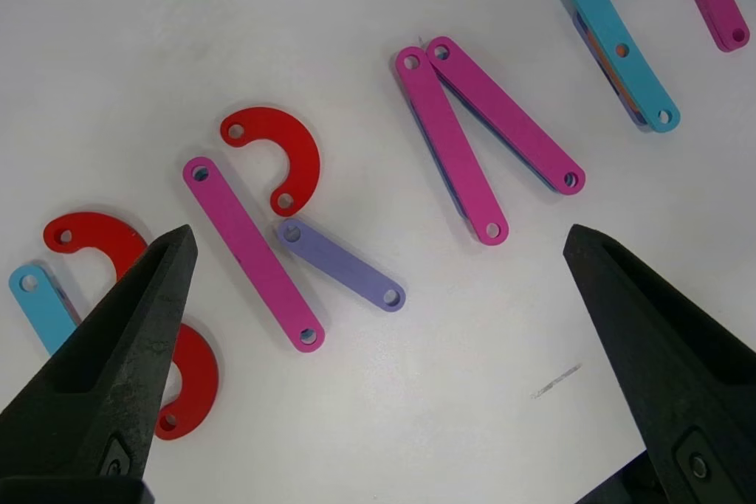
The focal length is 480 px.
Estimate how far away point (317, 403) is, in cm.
28.9
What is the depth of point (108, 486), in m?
0.061
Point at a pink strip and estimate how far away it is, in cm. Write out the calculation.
Pixel: (212, 192)
Edge pixels: (191, 159), (315, 348)
Apparent span = sqrt((315 - 191)^2 + (348 - 159)^2) = 226 px
Physical span ≈ 13.1 cm
Depth = focal length * physical span / apparent span = 480 * 13.1 / 226 = 27.8 cm
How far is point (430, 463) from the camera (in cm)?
29.5
